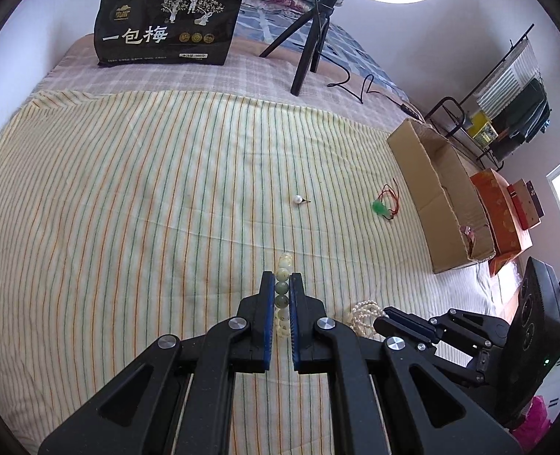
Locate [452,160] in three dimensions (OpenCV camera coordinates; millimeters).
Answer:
(359, -135, 355)

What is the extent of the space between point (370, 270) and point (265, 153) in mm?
168

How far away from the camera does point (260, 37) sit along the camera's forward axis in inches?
17.05

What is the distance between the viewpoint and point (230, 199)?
19.8cm

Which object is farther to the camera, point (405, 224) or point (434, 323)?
point (405, 224)

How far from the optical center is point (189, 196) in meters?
0.18

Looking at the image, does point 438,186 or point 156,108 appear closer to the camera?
point 156,108

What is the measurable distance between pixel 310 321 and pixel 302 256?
0.12 metres

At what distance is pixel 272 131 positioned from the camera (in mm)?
252

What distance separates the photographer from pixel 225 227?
0.606 feet

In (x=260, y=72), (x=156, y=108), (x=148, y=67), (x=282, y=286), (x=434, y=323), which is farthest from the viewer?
(x=260, y=72)

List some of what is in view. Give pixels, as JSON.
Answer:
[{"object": "pale bead bracelet", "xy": [282, 294]}]

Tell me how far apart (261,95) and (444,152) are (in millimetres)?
387

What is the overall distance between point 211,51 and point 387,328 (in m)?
0.42

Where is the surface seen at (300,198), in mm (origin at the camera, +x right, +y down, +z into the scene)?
(20, -29, 220)

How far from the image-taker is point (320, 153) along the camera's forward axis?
0.27 meters

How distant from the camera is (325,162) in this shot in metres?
0.27

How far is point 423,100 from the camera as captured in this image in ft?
5.18
